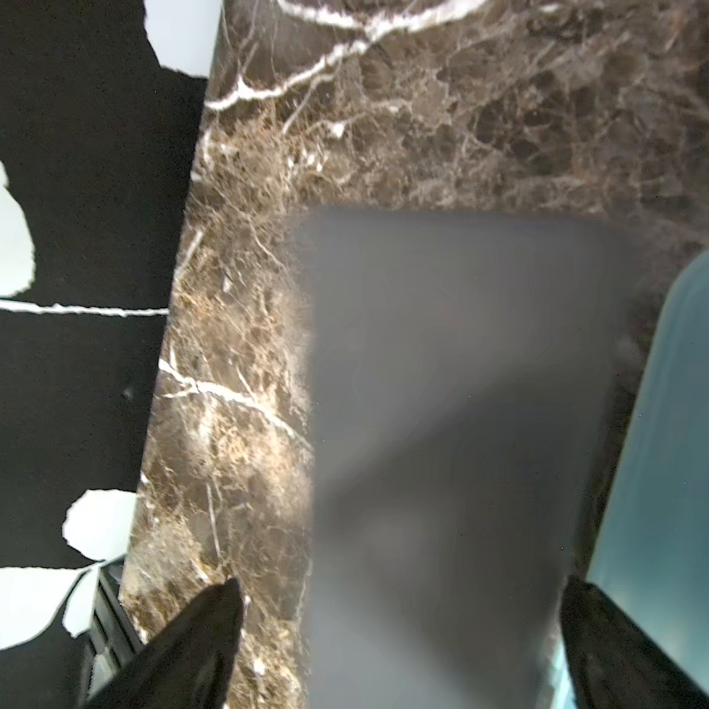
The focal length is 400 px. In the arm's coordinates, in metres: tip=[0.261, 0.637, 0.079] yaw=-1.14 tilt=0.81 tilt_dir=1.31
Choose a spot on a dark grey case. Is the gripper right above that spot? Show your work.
Dark grey case: pixel (448, 405)
Going straight down, the gripper lands at: (495, 533)
Gap right in the picture: about -0.017 m
Gap up in the picture: about 0.040 m
Picture right, in the arm's axes = (cos(yaw), sin(yaw)) = (cos(-1.14), sin(-1.14)) = (0.418, -0.909)
Picture up, in the arm's axes = (-sin(yaw), cos(yaw)) = (0.909, 0.418)
Move = gap right * picture right + gap up * picture up = -0.017 * (0.418, -0.909) + 0.040 * (0.909, 0.418) = (0.029, 0.032) m
New position = tip + move = (0.261, 0.637) + (0.029, 0.032) = (0.290, 0.669) m
Distance to move = sqrt(0.029^2 + 0.032^2) = 0.043 m
Lined up (within 0.02 m)? 0.043 >= 0.02, so no
